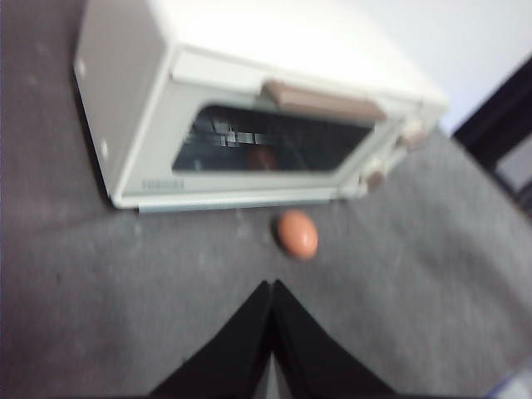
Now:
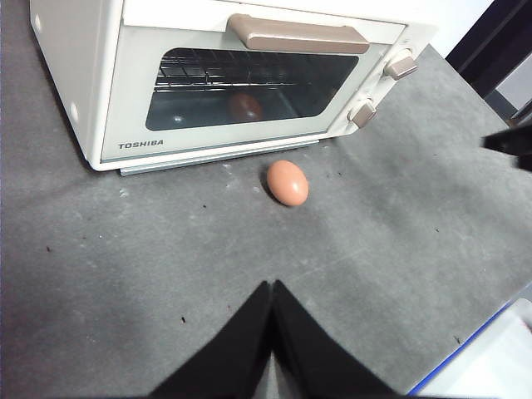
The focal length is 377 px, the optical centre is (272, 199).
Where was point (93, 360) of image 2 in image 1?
[87, 396]
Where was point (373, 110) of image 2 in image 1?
[385, 176]
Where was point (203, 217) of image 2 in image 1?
[212, 260]
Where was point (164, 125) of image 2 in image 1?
[186, 168]
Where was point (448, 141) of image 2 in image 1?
[453, 212]
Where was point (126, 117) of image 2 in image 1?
[154, 158]
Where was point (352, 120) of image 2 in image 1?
[362, 181]
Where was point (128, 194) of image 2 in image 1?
[142, 232]
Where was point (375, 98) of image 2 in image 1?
[387, 165]
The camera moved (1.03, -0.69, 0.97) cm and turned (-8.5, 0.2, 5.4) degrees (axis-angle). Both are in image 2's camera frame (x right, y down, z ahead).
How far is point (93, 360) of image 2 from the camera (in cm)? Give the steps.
In image 1: (87, 396)
Lens distortion: small
Without the rotation = (87, 396) rotated by (8.5, -0.2, -5.4) degrees = (113, 345)
Disparity in x = 113 - 93 = 20 px
Pixels from centre = 113 - 272 = -159 px
Depth = (focal length * move right - pixels from centre * move ahead) / disparity = (377 * 1.03 - (-159) * 0.97) / 20 = (388.31 - (-154.23)) / 20 = 542.54 / 20 = 27.1 cm
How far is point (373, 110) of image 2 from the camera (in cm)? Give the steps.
In image 1: (385, 176)
Lens distortion: small
Without the rotation = (385, 176) rotated by (8.5, -0.2, -5.4) degrees = (381, 108)
Disparity in x = 381 - 373 = 8 px, too small to triangulate
Estimated depth ≈ 48.8 cm
